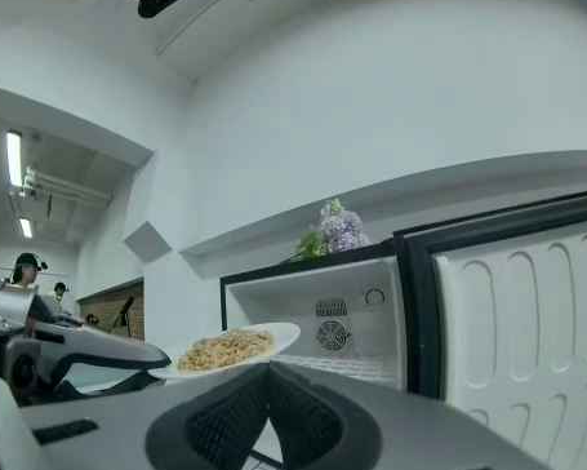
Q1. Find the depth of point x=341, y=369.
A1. 12.4 inches.

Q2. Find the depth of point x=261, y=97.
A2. 36.1 inches.

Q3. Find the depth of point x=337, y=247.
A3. 13.7 inches.

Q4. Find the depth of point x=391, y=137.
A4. 22.6 inches.

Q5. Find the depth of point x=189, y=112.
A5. 51.5 inches.

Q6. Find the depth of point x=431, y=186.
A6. 23.0 inches.

